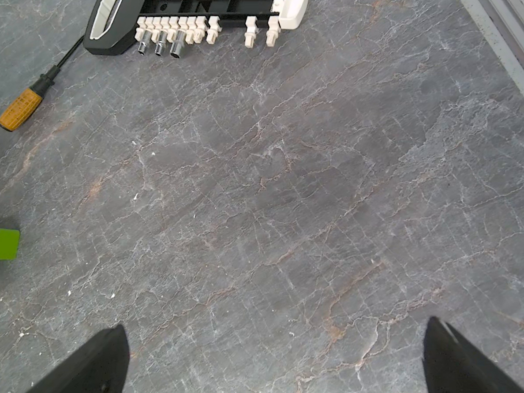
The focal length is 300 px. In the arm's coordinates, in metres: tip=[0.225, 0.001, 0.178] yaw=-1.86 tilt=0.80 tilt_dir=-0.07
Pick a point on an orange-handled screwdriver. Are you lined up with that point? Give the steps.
Orange-handled screwdriver: pixel (32, 99)
Going straight down, the gripper lands at: (310, 312)
Offset right in the picture: about -0.338 m
Offset up in the picture: about 0.226 m
Picture right, in the arm's axes = (cos(yaw), sin(yaw)) = (cos(-1.86), sin(-1.86)) = (-0.285, -0.958)
Picture up, in the arm's axes = (-sin(yaw), cos(yaw)) = (0.958, -0.285)
Move = offset right * picture right + offset up * picture up = -0.338 * (-0.285, -0.958) + 0.226 * (0.958, -0.285) = (0.313, 0.259) m
New position = tip + move = (0.225, 0.001) + (0.313, 0.259) = (0.538, 0.260) m
Length of the move = sqrt(0.313^2 + 0.259^2) = 0.406 m
Lined up (within 0.02 m)? 0.406 >= 0.02, so no
